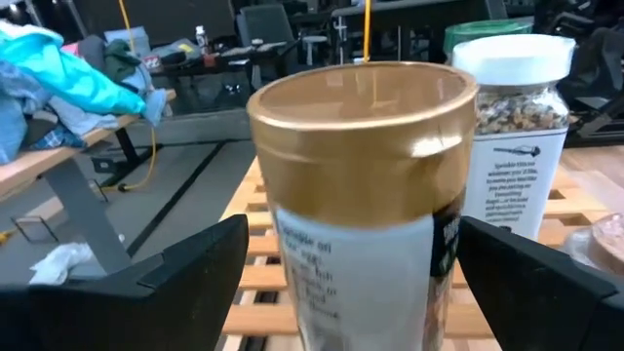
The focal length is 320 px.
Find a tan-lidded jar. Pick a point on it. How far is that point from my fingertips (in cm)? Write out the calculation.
Where the fingertips would meet: at (343, 233), depth ~ 11.0 cm
Tan-lidded jar: at (363, 127), depth ~ 5.7 cm
Ahead = object depth - fingertip depth = 5.7 - 11.0 = -5.3 cm
Right of the fingertips ~ -0.1 cm
Down from the fingertips ~ -2.8 cm
Distance = sqrt(ahead**2 + right**2 + down**2) = sqrt((-5.3)**2 + (-0.1)**2 + (-2.8)**2) = 6.0 cm
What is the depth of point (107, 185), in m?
2.307
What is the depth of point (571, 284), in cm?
6.2
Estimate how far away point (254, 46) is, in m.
1.881
